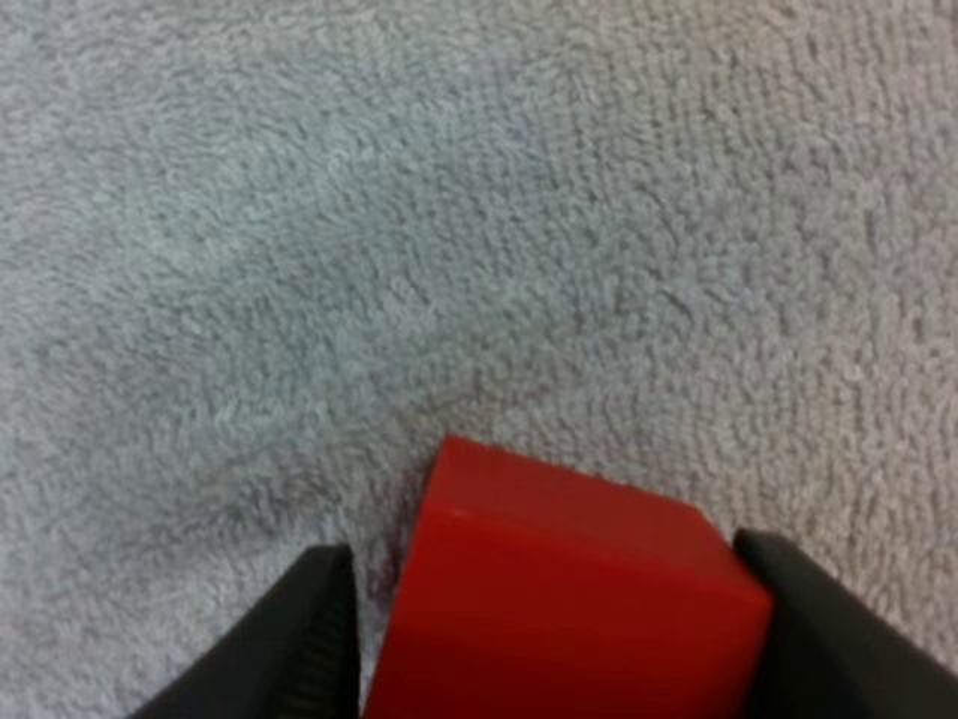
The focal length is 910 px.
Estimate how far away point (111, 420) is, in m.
0.13
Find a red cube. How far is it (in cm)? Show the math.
Location: (563, 592)
Endpoints: (402, 575), (752, 671)
Span in pixels = sqrt((752 - 402)**2 + (671 - 575)**2) = 363 px
Actual span ~ 4.0 cm
Depth = focal length * actual span / span in pixels = 910 * 4.0 / 363 = 10.0 cm
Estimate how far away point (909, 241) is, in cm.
12.8
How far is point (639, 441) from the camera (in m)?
0.13
